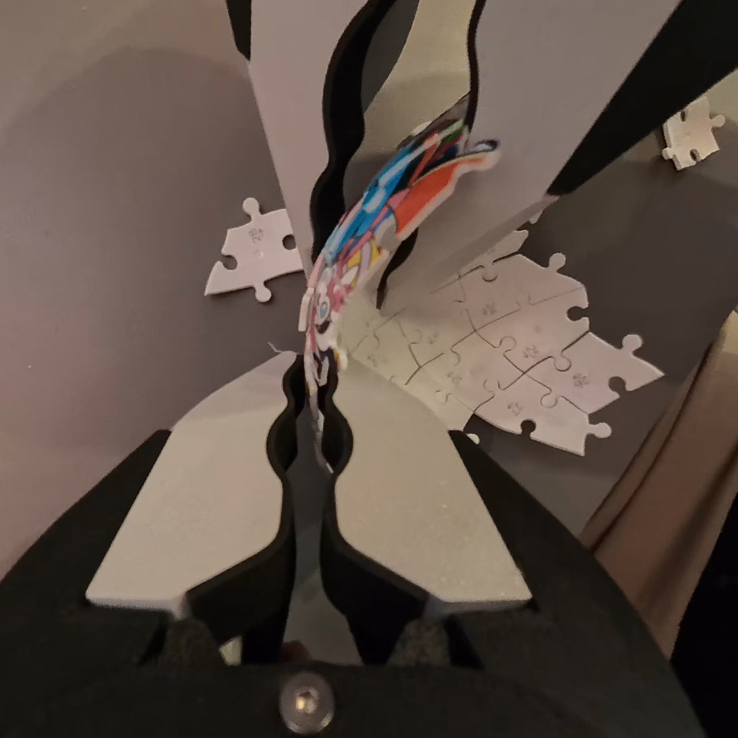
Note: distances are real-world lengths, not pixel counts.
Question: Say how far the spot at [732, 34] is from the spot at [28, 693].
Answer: 4.9 in

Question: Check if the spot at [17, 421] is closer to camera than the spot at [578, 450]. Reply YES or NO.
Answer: YES

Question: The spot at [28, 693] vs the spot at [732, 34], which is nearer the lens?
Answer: It looks like the spot at [28, 693] is nearer.

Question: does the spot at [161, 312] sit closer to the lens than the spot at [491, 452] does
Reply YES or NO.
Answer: YES

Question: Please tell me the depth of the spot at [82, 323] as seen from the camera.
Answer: 5.6 in or so.

